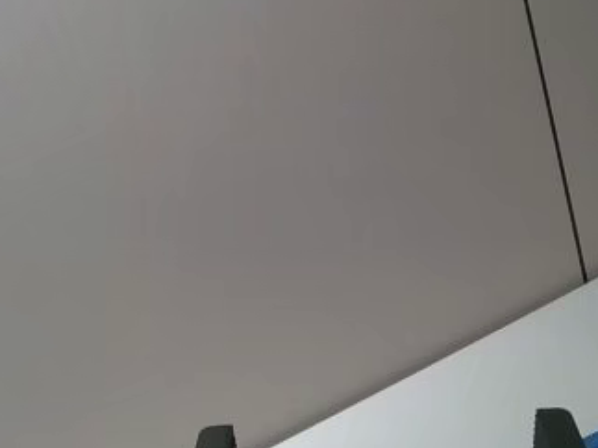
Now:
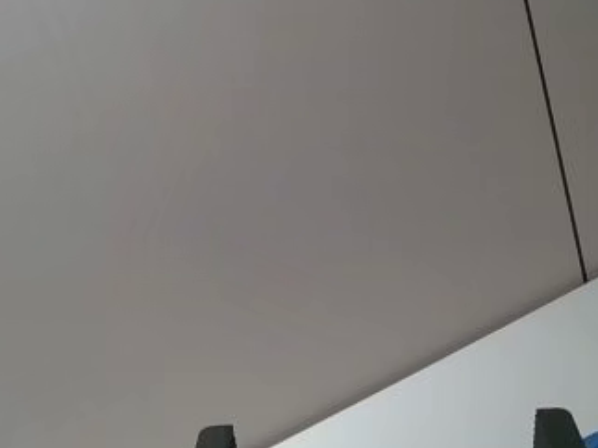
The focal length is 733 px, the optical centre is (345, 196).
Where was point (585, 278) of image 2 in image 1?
[586, 278]
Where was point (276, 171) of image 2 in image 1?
[276, 171]
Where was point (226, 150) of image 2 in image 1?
[226, 150]
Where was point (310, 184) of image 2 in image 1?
[310, 184]
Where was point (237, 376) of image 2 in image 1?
[237, 376]
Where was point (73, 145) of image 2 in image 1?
[73, 145]
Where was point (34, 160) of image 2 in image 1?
[34, 160]
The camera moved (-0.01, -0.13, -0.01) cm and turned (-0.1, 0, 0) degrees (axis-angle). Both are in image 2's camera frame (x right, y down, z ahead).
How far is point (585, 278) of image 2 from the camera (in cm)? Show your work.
Match in image 1: (586, 278)
Lens distortion: small
With the camera's turn undone = (586, 278) rotated by (0.1, 0, 0) degrees = (586, 277)
Shift in x = 586 - 585 = 1 px, too small to triangulate
Depth: about 69.2 cm
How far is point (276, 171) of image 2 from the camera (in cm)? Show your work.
Match in image 1: (276, 171)
Lens distortion: small
With the camera's turn undone = (276, 171) rotated by (0.1, 0, 0) degrees = (276, 170)
Shift in y = 170 - 171 = -1 px, too small to triangulate
Depth: about 55.2 cm
